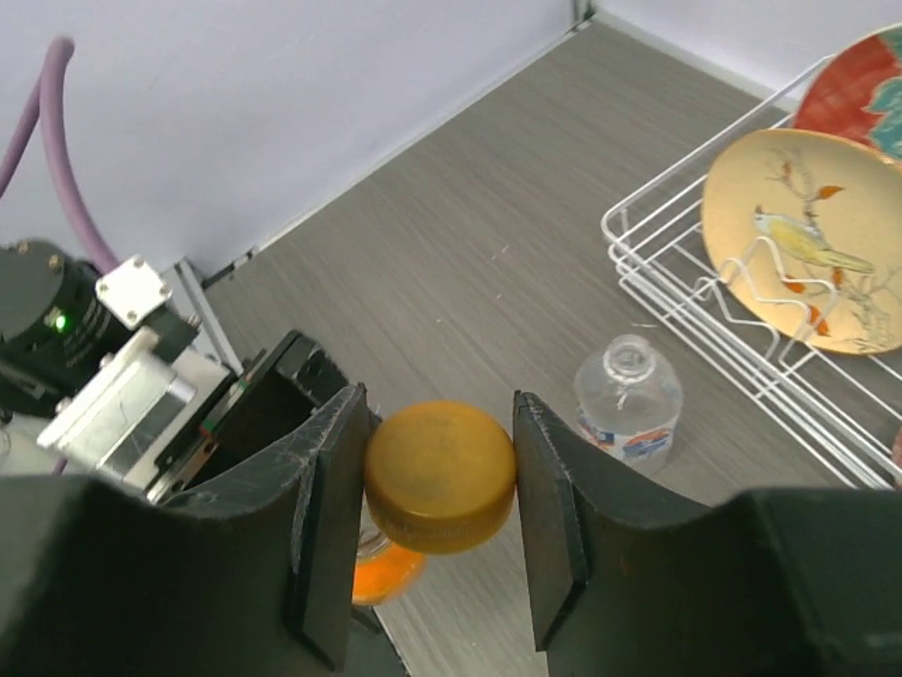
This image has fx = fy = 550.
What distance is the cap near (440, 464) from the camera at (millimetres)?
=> 131mm
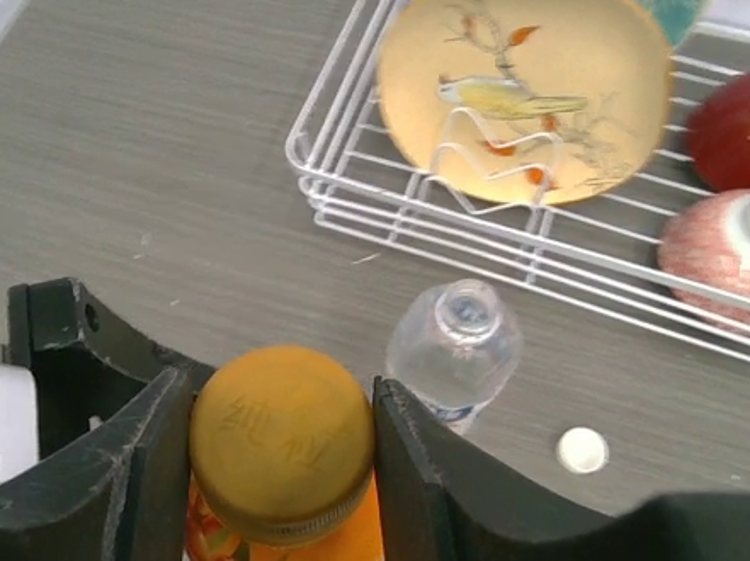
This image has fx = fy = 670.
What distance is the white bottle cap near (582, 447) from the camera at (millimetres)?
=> 464mm
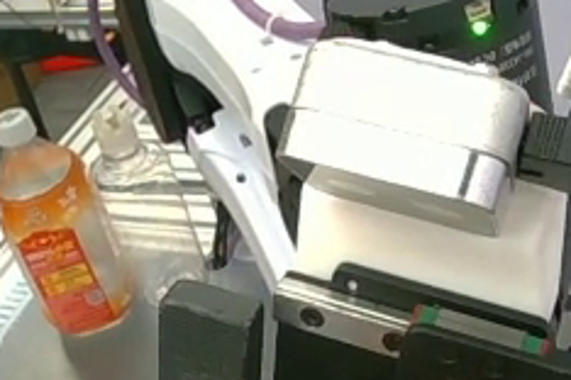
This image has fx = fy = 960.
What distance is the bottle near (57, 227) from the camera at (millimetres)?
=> 762mm
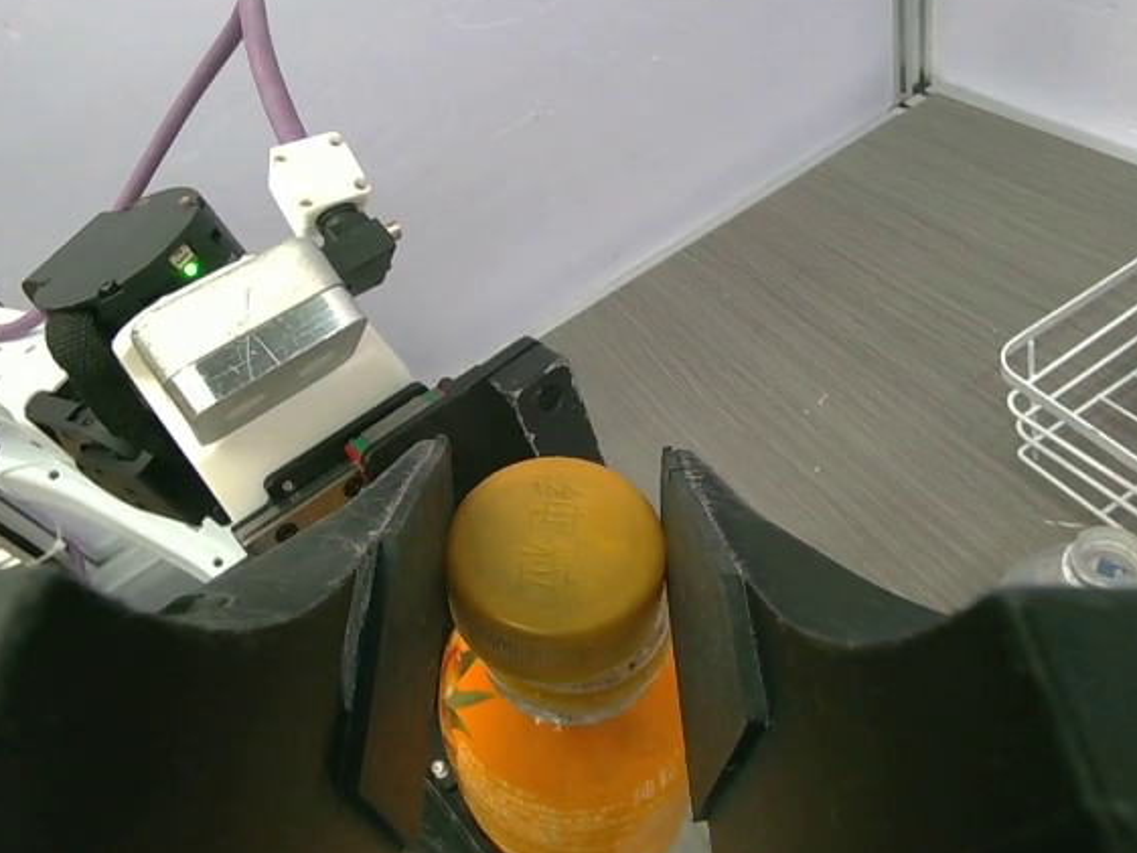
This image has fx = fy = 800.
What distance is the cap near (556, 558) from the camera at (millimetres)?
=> 129mm
